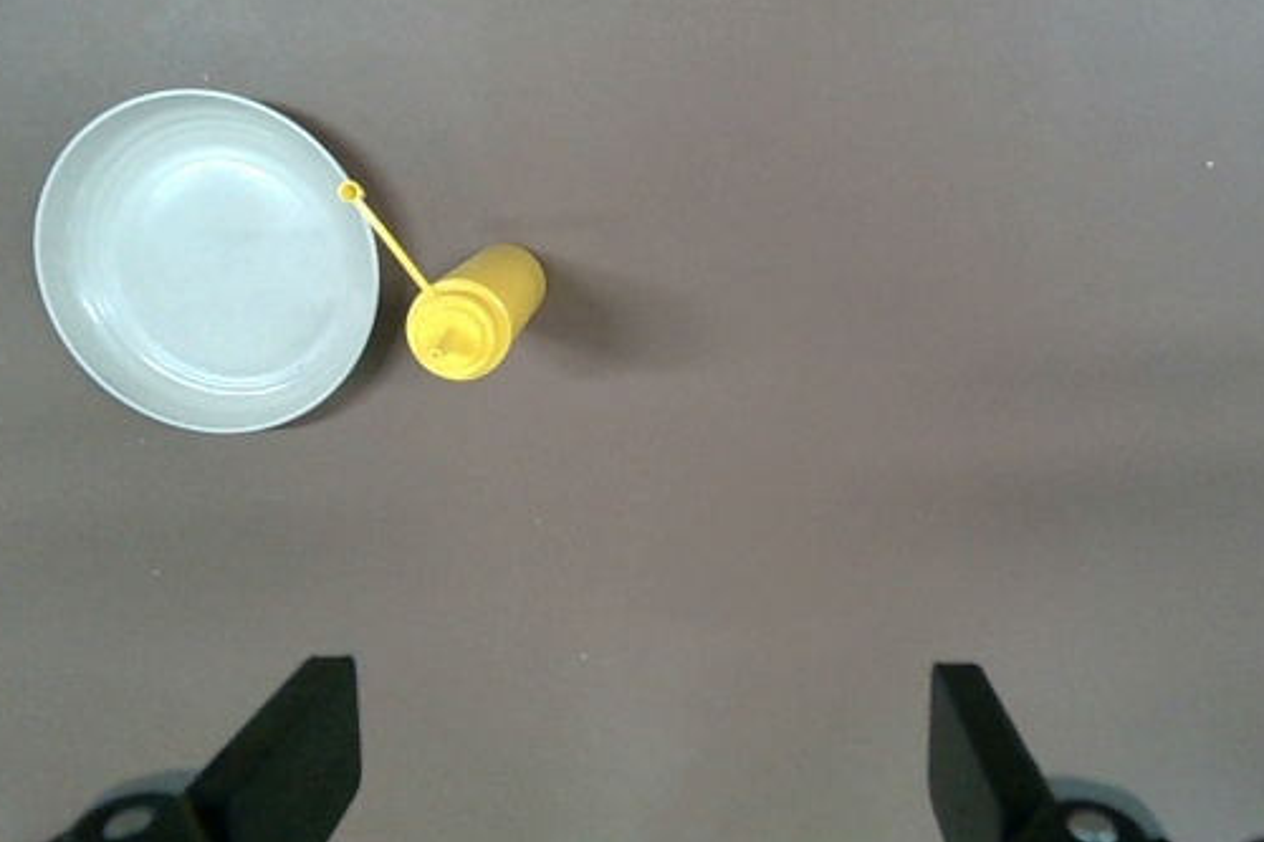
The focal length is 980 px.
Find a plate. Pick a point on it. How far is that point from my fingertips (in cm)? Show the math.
Where the fingertips would meet: at (652, 684), depth ≈ 16.4 cm
Plate: at (208, 271), depth ≈ 57.7 cm
Forward = object depth - fingertip depth = 57.7 - 16.4 = 41.3 cm
Right of the fingertips ≈ -29.1 cm
Down from the fingertips ≈ -9.3 cm
Distance = sqrt(forward^2 + right^2 + down^2) = sqrt(41.3^2 + (-29.1)^2 + (-9.3)^2) = 51.4 cm
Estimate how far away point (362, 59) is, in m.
0.558
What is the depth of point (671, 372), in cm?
59.3
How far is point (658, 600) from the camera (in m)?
0.625
